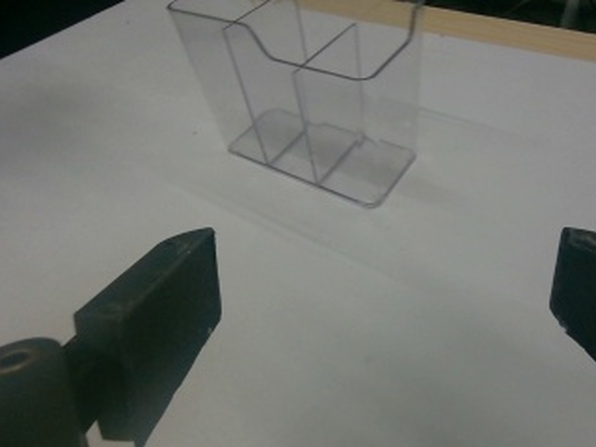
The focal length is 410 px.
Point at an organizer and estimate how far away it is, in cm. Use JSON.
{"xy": [306, 64], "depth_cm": 20.0}
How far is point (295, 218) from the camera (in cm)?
24.5
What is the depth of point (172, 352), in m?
0.075
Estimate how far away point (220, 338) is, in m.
0.200
